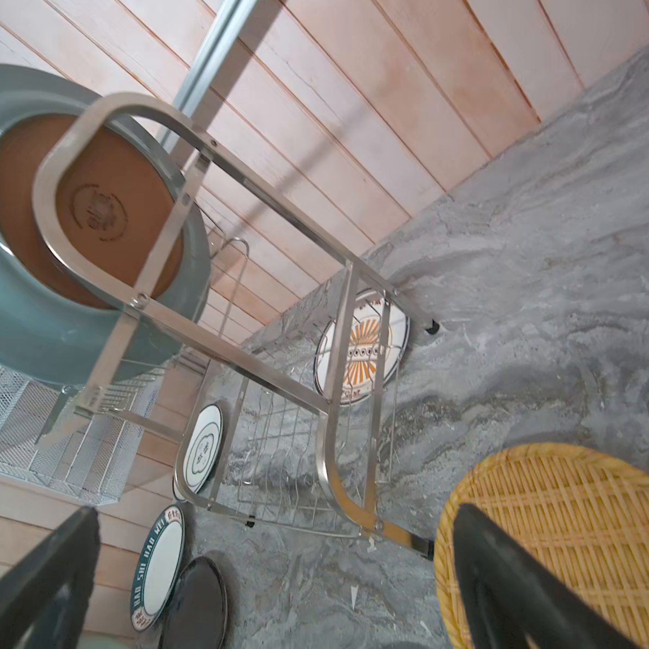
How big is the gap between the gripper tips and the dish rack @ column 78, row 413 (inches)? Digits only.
6.5

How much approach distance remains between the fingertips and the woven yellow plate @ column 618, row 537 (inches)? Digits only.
3.5

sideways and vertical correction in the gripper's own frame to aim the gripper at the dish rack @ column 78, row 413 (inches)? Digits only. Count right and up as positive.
-4.4, -2.2

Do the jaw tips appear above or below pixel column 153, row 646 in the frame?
above

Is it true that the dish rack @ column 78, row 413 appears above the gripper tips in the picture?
yes

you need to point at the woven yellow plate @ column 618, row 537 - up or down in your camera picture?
down

